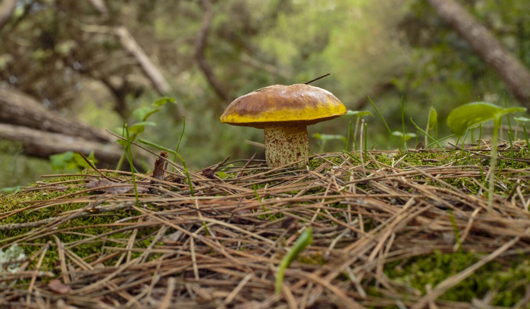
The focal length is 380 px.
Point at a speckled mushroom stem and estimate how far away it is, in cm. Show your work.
Position in the image: (286, 145)
Edge pixels: (265, 149), (308, 140)
Apparent span = √((308 − 265)² + (149 − 140)²) = 44 px
Physical span ≈ 3.4 cm
Depth = focal length × physical span / apparent span = 380 × 3.4 / 44 = 29.4 cm
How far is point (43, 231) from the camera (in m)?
0.213
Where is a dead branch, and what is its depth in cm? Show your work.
Position in the image: (142, 60)
Edge pixels: (117, 27), (167, 92)
Apparent span = √((167 − 117)² + (92 − 27)²) = 82 px
Physical span ≈ 27.2 cm
Depth = focal length × physical span / apparent span = 380 × 27.2 / 82 = 126.0 cm
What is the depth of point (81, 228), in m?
0.216
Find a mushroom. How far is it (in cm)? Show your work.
Position in the image: (284, 118)
Edge pixels: (221, 122), (345, 112)
Apparent span = √((345 − 221)² + (122 − 112)²) = 124 px
Physical span ≈ 8.5 cm
Depth = focal length × physical span / apparent span = 380 × 8.5 / 124 = 26.0 cm
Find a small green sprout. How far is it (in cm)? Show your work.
Position in the image: (476, 118)
Edge pixels: (474, 102), (490, 210)
Apparent span = √((490 − 474)² + (210 − 102)²) = 109 px
Physical span ≈ 5.2 cm
Depth = focal length × physical span / apparent span = 380 × 5.2 / 109 = 18.1 cm
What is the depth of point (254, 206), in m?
0.217
